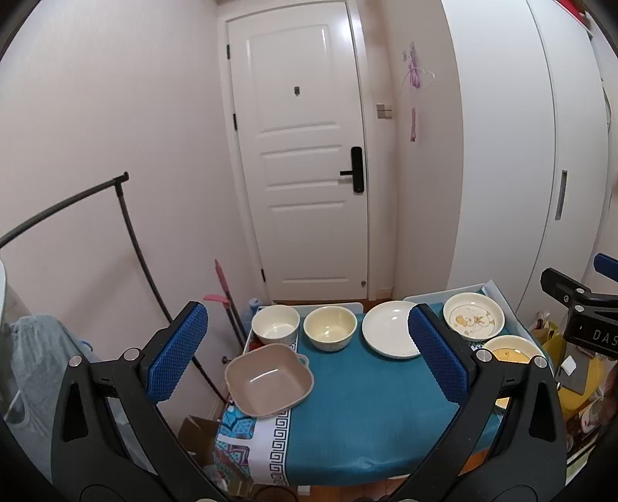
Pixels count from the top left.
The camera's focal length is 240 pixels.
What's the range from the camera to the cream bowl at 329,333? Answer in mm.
Depth: 480 mm.

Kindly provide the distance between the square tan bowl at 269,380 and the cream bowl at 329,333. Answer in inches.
Approximately 6.4 in.

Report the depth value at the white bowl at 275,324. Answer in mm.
Roughly 503 mm.

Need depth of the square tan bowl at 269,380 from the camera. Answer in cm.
Roughly 38.8 cm.

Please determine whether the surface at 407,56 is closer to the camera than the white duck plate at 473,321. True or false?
False

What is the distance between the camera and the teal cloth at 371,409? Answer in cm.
Roughly 31.1 cm from the viewpoint.

